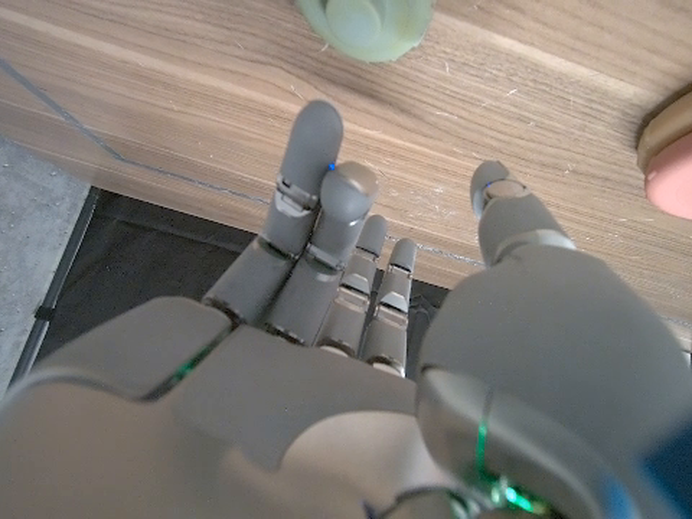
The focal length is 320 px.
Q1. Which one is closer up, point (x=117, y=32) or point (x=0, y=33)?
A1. point (x=117, y=32)

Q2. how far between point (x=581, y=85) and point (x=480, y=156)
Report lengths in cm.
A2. 8.3

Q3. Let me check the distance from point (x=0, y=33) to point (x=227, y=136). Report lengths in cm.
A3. 17.5

